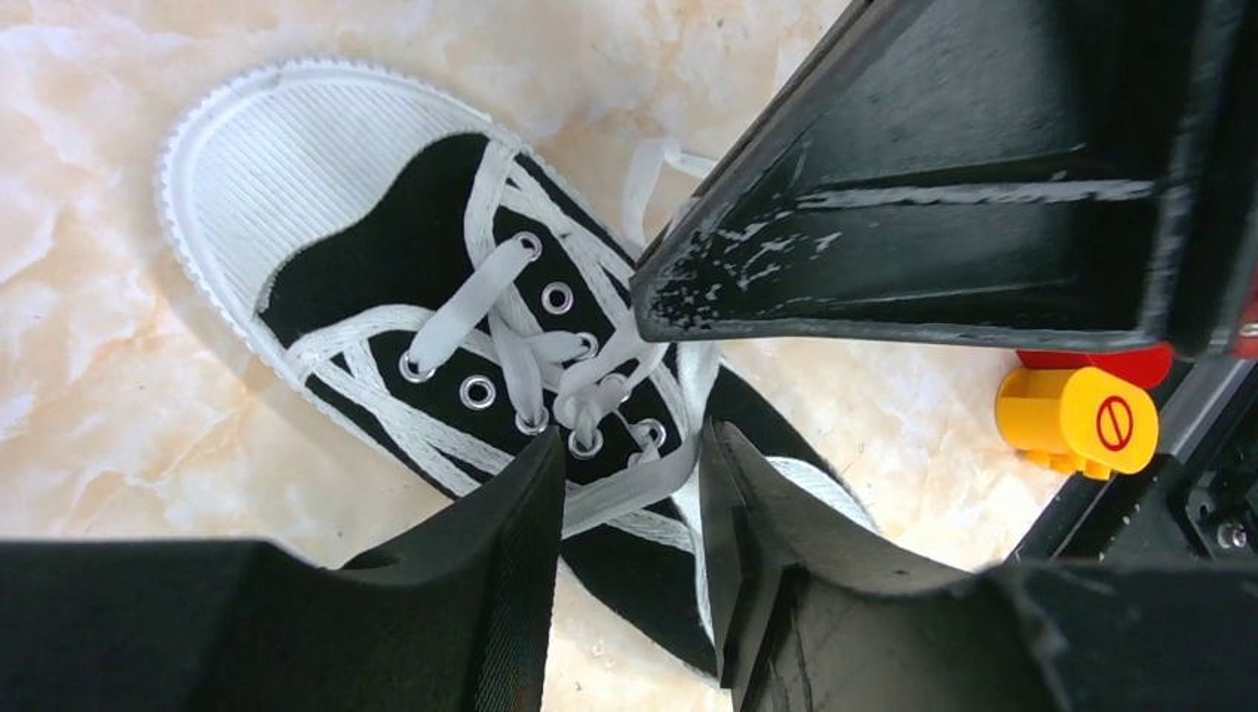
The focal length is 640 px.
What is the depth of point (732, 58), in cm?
24.6
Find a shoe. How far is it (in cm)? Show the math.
Location: (404, 260)
Endpoints: (396, 458), (595, 218)
Size in the image = √((595 − 396)² + (458 − 218)²) = 312 px
Physical size ≈ 8.3 cm
Depth = focal length × physical size ÷ size in the image = 640 × 8.3 ÷ 312 = 17.0 cm
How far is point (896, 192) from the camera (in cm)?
10.0
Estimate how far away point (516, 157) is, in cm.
17.6
